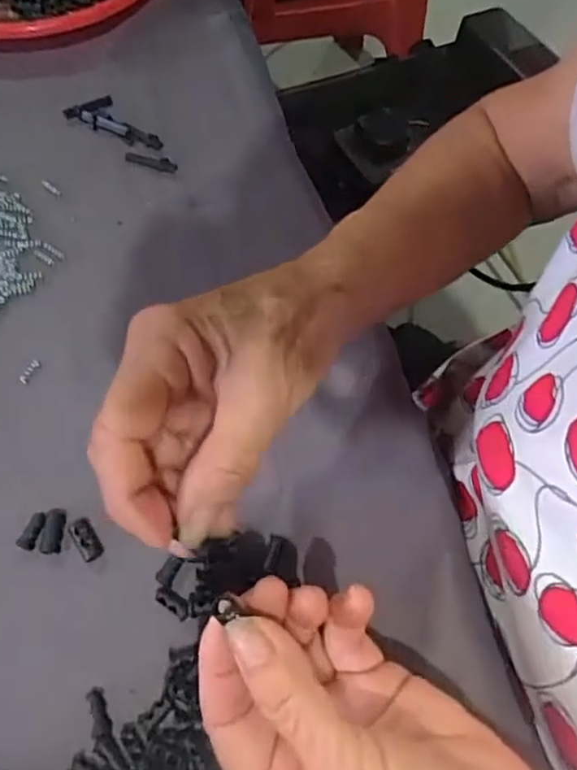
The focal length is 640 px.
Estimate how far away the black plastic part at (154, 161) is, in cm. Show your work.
Endpoints: (124, 158), (177, 166)
Real size ≈ 3.5 cm
Size in the image = sqrt((177 - 124)^2 + (166 - 158)^2) = 54 px
Depth = focal length * real size / size in the image = 640 * 3.5 / 54 = 41.5 cm
